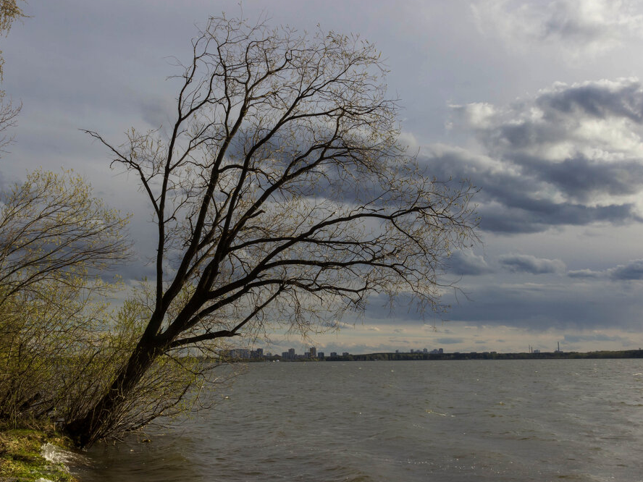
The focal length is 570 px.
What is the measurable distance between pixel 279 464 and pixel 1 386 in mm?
8095

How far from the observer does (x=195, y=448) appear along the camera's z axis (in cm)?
1819

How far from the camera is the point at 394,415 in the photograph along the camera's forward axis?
30020 mm

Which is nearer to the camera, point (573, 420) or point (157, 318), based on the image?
point (157, 318)

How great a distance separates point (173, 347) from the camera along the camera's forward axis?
12925mm

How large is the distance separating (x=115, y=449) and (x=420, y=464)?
28.1ft

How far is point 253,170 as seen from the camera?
1270 cm

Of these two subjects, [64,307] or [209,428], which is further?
[209,428]

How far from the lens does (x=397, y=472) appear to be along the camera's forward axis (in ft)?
49.9

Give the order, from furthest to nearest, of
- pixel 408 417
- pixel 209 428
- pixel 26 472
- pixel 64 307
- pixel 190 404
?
pixel 408 417 → pixel 209 428 → pixel 190 404 → pixel 64 307 → pixel 26 472

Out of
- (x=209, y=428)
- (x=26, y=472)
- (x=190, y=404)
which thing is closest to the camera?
(x=26, y=472)

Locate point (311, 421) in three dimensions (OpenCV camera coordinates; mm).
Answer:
(-522, 8639, 27279)

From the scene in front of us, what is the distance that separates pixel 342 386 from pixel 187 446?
158 ft

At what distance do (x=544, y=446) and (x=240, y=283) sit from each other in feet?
45.0

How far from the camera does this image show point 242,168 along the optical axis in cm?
1268

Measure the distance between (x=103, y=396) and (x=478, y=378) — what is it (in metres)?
73.2

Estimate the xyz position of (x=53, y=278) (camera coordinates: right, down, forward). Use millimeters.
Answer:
(-5294, 749, 11123)

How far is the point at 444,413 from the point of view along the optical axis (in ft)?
102

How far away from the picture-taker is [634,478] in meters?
15.3

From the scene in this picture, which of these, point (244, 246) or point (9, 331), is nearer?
point (9, 331)

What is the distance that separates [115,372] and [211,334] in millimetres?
2681

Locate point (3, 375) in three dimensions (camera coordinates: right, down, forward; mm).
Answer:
(-6064, 2560, 10653)

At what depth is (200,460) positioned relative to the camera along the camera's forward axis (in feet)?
52.6
